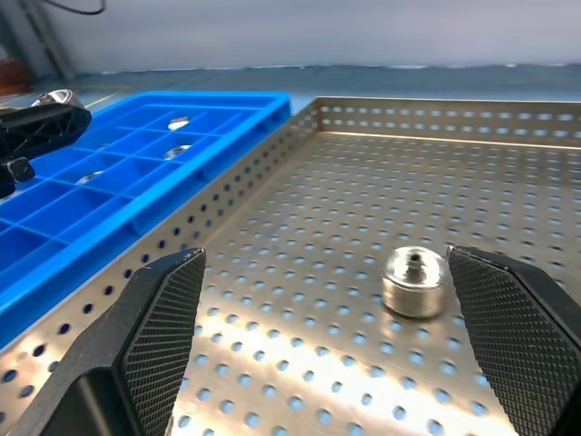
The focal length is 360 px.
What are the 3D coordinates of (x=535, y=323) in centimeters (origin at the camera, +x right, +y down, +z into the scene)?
(4.8, 2.0, 6.7)

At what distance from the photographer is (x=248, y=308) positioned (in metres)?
0.24

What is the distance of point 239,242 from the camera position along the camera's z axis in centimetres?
30.1

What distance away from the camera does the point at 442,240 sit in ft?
0.89

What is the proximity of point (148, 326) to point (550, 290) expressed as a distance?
0.08 m

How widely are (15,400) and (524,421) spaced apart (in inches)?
9.10

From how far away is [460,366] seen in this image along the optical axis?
7.40 inches

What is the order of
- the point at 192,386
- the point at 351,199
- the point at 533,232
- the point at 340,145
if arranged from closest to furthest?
the point at 192,386
the point at 533,232
the point at 351,199
the point at 340,145

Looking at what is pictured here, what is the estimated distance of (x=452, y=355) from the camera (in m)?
0.19

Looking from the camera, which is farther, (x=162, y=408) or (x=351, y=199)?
(x=351, y=199)

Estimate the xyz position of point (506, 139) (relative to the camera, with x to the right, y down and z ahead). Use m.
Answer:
(0.232, -0.081, 0.370)

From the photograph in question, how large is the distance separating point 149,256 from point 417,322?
18.4 cm

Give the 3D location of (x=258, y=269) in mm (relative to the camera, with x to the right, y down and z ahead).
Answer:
(-19, 40, 273)

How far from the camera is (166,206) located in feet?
0.90

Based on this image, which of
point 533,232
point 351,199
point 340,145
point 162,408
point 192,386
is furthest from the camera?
point 340,145

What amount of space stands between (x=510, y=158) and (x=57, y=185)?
17.49 inches

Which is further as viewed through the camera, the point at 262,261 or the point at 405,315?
the point at 262,261

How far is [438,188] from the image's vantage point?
1.062 ft

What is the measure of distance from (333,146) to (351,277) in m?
0.21

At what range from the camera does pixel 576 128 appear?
1.112 feet

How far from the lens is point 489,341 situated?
83mm

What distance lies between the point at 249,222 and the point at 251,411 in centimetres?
16.5

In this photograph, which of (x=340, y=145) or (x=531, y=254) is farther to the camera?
(x=340, y=145)
